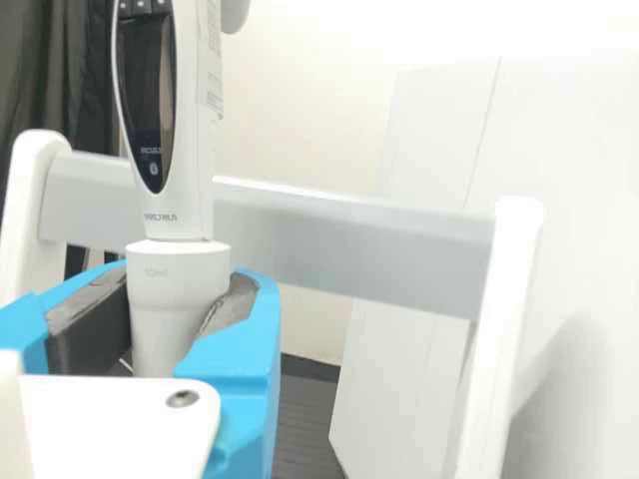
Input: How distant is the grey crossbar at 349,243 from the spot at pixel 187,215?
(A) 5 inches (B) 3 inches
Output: A
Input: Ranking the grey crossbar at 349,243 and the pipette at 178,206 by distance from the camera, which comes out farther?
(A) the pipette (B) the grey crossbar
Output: B
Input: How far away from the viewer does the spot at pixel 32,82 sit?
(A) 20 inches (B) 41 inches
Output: B
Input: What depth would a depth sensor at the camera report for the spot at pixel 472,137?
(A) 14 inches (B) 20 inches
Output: A
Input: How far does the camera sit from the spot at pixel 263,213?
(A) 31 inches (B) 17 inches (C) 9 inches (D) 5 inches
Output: C
